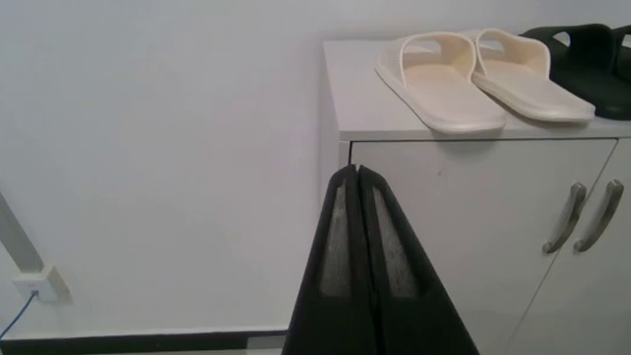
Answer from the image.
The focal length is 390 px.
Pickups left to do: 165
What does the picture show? A dark gripper points toward a white cabinet against a white wall, with pale and black slippers resting on top.
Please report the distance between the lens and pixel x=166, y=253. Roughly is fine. I'd estimate 28 inches.
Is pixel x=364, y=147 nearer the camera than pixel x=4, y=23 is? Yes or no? yes
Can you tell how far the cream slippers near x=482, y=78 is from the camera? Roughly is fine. I'd say 14 inches.
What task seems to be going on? Possibly handling slippers; it's not clear
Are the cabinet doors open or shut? Shut
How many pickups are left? 165 pickups
